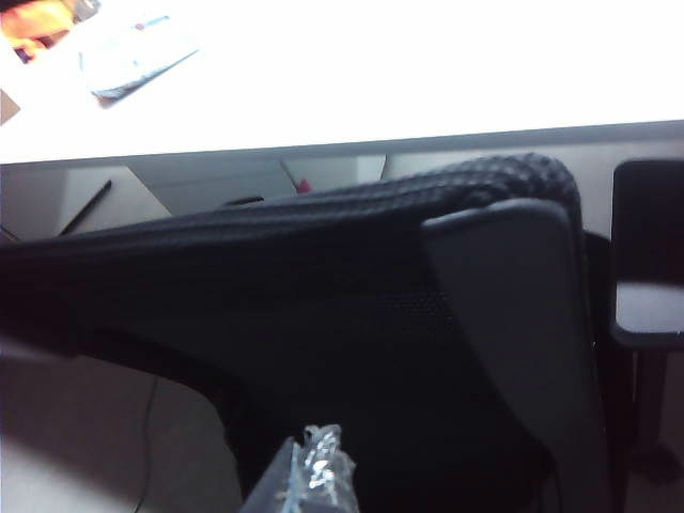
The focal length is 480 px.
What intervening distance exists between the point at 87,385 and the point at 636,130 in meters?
1.837

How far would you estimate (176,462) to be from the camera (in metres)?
1.389

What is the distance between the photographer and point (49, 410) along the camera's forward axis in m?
1.718

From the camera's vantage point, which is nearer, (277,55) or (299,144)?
(299,144)

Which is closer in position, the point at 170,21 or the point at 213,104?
the point at 213,104

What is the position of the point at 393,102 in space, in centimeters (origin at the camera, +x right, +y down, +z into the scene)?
(5.4, -18.0, 57.3)

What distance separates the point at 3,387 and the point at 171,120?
1.714m

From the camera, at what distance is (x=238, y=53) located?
836mm

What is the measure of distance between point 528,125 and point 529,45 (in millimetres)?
136

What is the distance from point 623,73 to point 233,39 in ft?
2.213

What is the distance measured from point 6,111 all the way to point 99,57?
0.827ft

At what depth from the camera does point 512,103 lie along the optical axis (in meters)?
0.494

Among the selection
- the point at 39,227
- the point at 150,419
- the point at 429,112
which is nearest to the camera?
the point at 429,112

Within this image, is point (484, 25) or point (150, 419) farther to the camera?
point (150, 419)

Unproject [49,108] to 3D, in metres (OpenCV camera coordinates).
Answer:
(-0.628, -0.308, 1.027)

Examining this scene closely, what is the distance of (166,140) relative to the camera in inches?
28.92

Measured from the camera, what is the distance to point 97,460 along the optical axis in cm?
150.5

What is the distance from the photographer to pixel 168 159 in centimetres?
71.6

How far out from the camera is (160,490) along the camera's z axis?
1.356 m

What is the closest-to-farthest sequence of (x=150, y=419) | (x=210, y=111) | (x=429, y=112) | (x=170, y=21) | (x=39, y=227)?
(x=429, y=112) < (x=210, y=111) < (x=170, y=21) < (x=150, y=419) < (x=39, y=227)

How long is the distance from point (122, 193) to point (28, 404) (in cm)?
107.5

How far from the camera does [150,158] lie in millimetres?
733

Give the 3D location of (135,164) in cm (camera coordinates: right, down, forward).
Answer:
(-33.2, -14.2, 76.2)
